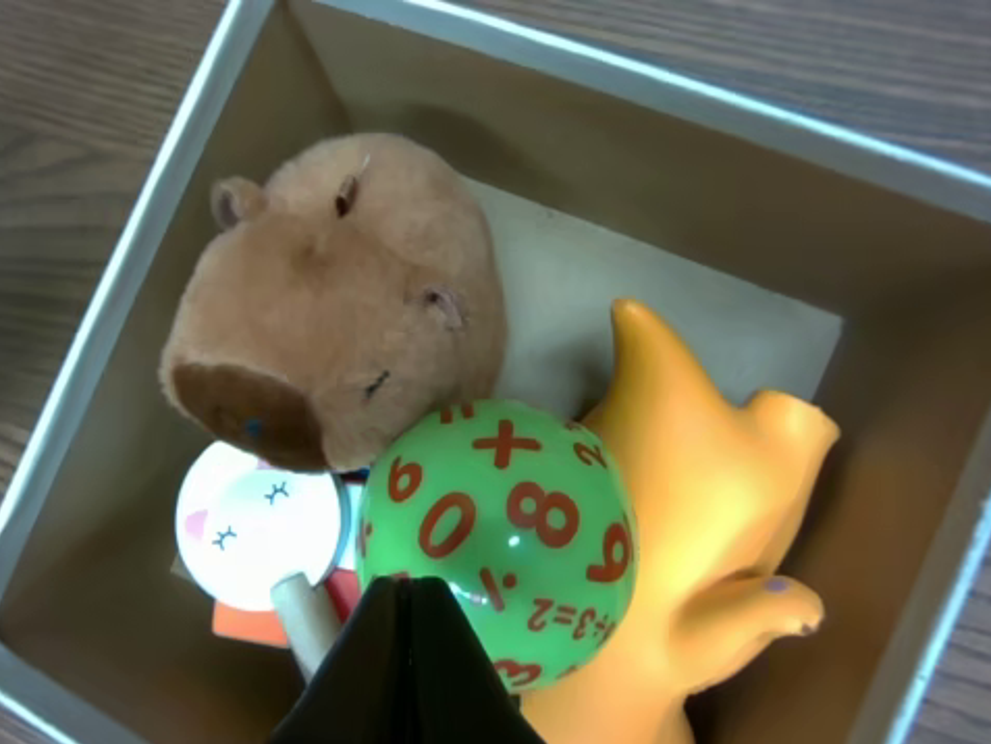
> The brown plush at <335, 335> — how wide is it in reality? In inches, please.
3.5 in
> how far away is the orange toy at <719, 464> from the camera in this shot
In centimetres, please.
16.7 cm
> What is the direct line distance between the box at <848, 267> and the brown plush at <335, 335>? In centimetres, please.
14.3 cm
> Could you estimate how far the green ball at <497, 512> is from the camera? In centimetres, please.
13.0 cm
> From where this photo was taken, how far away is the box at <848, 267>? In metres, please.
0.182 m
